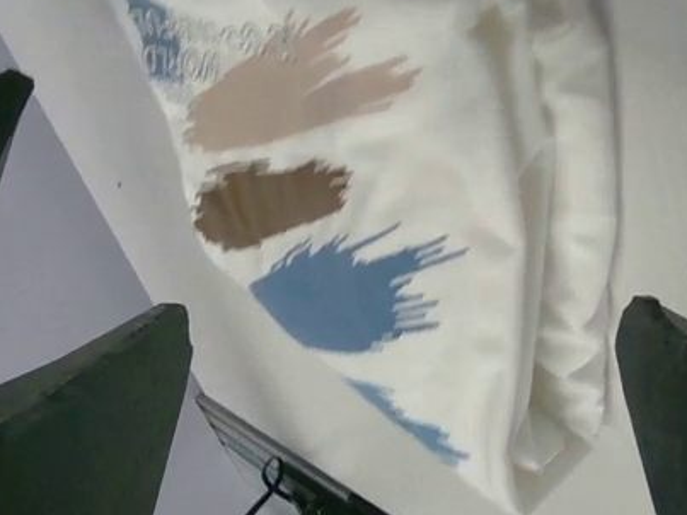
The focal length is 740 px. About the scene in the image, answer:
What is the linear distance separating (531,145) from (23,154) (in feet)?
2.203

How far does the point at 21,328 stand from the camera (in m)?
0.823

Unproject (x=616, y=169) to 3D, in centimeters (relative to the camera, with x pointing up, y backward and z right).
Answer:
(2.7, -21.2, 8.1)

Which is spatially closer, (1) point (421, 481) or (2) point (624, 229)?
(2) point (624, 229)

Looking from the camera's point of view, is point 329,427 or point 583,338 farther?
point 329,427

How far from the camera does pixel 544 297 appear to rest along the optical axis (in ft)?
0.890

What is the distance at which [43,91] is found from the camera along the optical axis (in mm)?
686

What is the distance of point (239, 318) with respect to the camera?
23.21 inches

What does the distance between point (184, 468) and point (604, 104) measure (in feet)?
2.841

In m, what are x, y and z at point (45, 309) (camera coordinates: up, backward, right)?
(-0.054, -0.827, -0.321)

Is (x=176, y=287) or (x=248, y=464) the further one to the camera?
(x=248, y=464)

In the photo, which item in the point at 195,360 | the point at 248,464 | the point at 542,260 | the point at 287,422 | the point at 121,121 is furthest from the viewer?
the point at 248,464

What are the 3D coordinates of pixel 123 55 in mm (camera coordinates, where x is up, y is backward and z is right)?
(128, -469, -138)

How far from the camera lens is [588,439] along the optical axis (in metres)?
0.301

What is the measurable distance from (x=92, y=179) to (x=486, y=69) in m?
0.577

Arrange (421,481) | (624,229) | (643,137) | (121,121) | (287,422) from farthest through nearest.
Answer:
(287,422) > (121,121) > (421,481) > (624,229) > (643,137)

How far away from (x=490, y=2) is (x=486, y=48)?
0.015 meters

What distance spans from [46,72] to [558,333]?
53.1 cm

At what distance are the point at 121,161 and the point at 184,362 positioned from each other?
1.636 feet

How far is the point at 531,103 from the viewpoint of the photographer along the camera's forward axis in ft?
0.732

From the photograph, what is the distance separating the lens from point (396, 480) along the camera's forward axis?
515 mm

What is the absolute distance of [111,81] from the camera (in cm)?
52.1

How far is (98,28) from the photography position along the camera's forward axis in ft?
1.574
